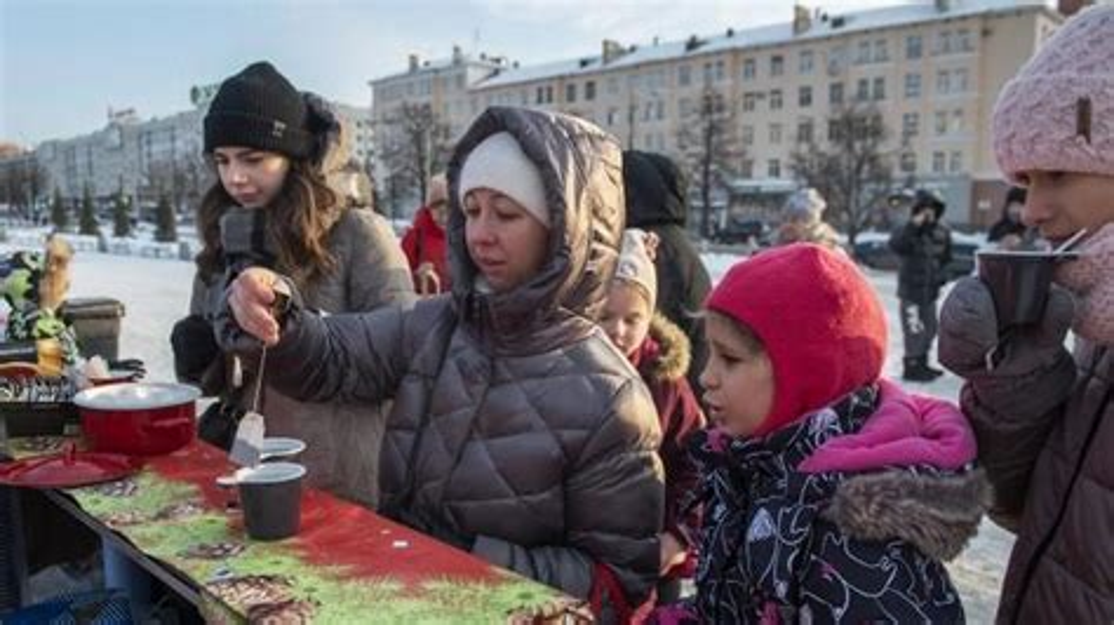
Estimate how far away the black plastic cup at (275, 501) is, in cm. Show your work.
Edges: (271, 462), (271, 540)
True size ≈ 11.5 cm
Size in the image = 540 - 462 = 78 px
Focal length ≈ 910 px
Distance from the camera = focal length · true size / size in the image = 910 · 11.5 / 78 = 134.2 cm
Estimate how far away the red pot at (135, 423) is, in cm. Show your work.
Edges: (72, 401), (197, 401)
True size ≈ 24.7 cm
Size in the image = 197 - 72 = 125 px
Distance from the camera = focal length · true size / size in the image = 910 · 24.7 / 125 = 179.8 cm
